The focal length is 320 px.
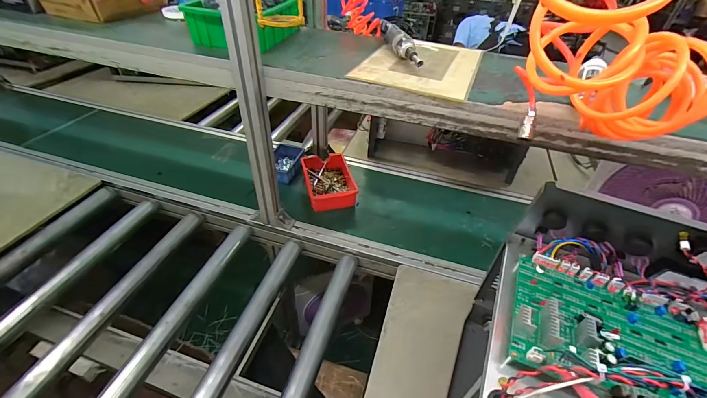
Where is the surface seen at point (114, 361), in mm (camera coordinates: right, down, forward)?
(-619, 420, 833)

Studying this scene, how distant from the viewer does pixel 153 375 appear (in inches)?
30.05

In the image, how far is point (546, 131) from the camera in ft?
1.714

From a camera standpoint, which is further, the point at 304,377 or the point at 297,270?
the point at 297,270

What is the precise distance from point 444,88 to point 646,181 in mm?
545

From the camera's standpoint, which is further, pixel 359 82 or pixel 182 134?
pixel 182 134

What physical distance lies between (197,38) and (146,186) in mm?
492

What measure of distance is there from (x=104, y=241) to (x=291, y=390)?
22.35 inches

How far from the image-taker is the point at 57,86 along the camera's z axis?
1.508 m

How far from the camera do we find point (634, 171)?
2.391 ft

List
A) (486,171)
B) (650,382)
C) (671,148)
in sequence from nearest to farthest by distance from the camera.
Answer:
1. (650,382)
2. (671,148)
3. (486,171)

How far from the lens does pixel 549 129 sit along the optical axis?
520 mm

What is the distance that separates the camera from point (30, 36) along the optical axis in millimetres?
760

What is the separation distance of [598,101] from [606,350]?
0.935 ft

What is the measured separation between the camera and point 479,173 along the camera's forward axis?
105.3cm

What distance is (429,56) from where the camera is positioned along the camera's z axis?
27.48 inches

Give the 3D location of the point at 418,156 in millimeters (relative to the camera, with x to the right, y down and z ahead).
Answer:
(227, -146, 1117)

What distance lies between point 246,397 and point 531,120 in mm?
825

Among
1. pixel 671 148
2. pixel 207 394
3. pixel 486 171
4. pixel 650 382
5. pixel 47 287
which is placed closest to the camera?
pixel 650 382

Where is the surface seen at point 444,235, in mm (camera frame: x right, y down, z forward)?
(239, 94, 841)

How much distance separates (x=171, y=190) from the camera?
3.124 feet

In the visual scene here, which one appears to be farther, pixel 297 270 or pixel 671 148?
pixel 297 270

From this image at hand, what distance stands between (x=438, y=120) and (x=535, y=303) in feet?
1.071
